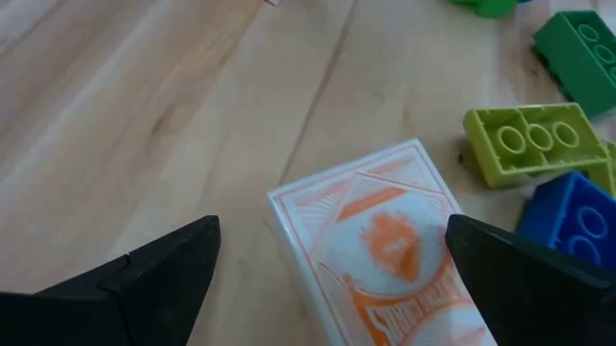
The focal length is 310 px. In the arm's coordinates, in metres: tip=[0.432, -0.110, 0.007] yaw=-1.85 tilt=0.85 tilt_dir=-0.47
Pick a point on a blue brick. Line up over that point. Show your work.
Blue brick: at (573, 216)
Spot straight below the gripper: (338, 230)
Offset right in the picture ≈ 0.097 m
Offset up in the picture ≈ 0.009 m
Picture right, in the arm's axes = (cos(yaw), sin(yaw)) = (cos(-1.85), sin(-1.85)) = (-0.276, -0.961)
Picture up, in the arm's axes = (-sin(yaw), cos(yaw)) = (0.961, -0.276)
Move = offset right · picture right + offset up · picture up = 0.097 · (-0.276, -0.961) + 0.009 · (0.961, -0.276) = (-0.018, -0.096) m
New position = tip + move = (0.432, -0.110) + (-0.018, -0.096) = (0.414, -0.206) m
Length of the move = √((-0.018)² + (-0.096)²) = 0.098 m
Lined up before moving (within 0.02 m)? 0.098 ≥ 0.02, so no
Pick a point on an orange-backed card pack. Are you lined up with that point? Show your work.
Orange-backed card pack: at (386, 251)
Spot straight below the gripper: (338, 230)
Offset right in the picture ≈ 0.015 m
Offset up in the picture ≈ -0.008 m
Picture right, in the arm's axes = (cos(yaw), sin(yaw)) = (cos(-1.85), sin(-1.85)) = (-0.276, -0.961)
Picture up, in the arm's axes = (-sin(yaw), cos(yaw)) = (0.961, -0.276)
Move = offset right · picture right + offset up · picture up = 0.015 · (-0.276, -0.961) + (-0.008) · (0.961, -0.276) = (-0.012, -0.012) m
New position = tip + move = (0.432, -0.110) + (-0.012, -0.012) = (0.420, -0.122) m
Length of the move = √((-0.012)² + (-0.012)²) = 0.017 m
Lined up (within 0.02 m)? 0.017 < 0.02, so yes
